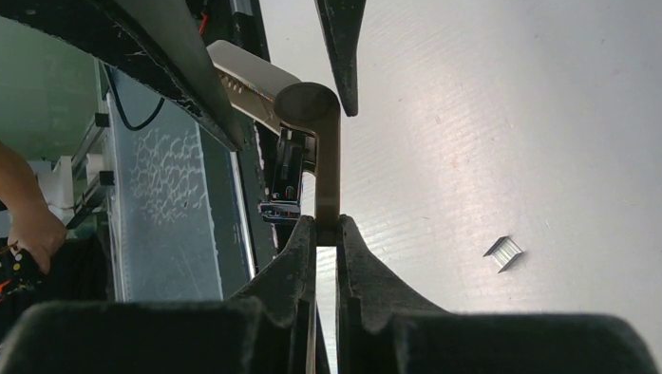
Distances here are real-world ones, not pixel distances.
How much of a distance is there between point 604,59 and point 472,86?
0.226 feet

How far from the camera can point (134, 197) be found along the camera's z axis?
2.283ft

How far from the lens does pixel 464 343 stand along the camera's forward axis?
3.2 centimetres

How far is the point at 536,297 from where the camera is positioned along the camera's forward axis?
0.723 feet

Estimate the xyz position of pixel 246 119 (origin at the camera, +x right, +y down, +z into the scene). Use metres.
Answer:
(-0.089, -0.072, 0.431)

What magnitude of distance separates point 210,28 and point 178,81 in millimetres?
388

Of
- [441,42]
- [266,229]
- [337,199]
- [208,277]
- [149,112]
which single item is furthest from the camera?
[149,112]

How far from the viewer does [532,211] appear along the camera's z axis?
8.69 inches

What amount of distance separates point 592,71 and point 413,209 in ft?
0.428

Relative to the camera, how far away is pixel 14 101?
1596 millimetres

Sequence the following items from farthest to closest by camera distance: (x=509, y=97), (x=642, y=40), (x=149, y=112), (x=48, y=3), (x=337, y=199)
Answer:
(x=149, y=112) > (x=509, y=97) > (x=642, y=40) > (x=337, y=199) > (x=48, y=3)

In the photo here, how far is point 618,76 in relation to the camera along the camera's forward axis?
19.0cm

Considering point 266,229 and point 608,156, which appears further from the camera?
point 266,229

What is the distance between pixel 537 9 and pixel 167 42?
194 millimetres

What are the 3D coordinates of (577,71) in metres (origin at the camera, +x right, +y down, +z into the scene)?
(0.124, -0.058, 0.202)

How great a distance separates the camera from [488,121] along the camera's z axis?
23.8cm

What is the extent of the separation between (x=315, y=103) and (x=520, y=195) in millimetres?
136

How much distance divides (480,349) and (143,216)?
70.9 cm

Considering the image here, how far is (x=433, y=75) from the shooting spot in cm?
26.4

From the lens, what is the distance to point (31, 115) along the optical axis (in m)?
1.674

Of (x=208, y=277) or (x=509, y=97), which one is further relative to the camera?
(x=208, y=277)

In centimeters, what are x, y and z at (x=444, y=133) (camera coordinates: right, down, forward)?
(7.2, -3.4, 26.0)

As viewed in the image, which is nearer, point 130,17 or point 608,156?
point 130,17
